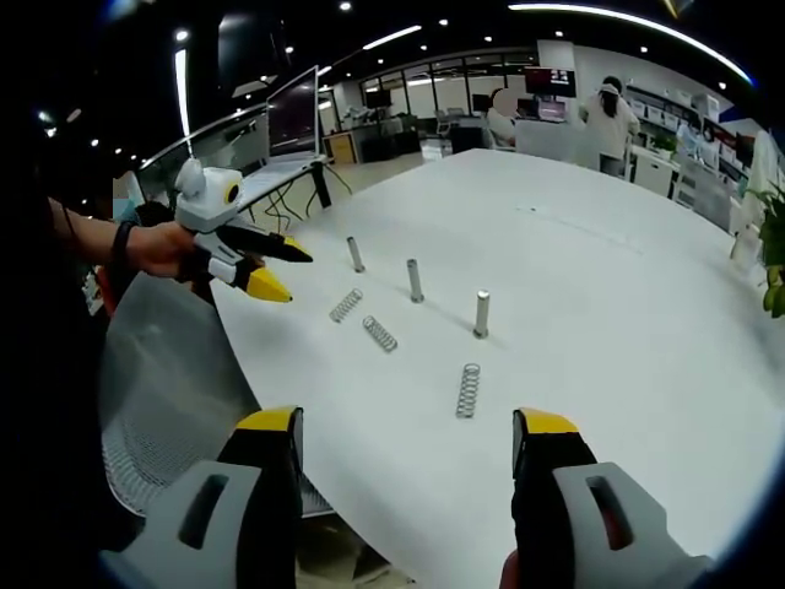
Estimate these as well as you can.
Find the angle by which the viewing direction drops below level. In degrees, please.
39 deg

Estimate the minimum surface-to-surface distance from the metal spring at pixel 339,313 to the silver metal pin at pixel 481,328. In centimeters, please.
16.2 cm

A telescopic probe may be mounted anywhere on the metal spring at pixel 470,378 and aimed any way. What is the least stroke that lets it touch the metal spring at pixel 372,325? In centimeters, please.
7.8 cm

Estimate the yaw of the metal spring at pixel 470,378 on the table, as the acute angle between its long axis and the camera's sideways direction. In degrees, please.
72 deg

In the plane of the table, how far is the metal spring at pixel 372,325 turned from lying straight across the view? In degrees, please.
56 deg

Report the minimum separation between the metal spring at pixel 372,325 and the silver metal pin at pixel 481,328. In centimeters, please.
8.6 cm

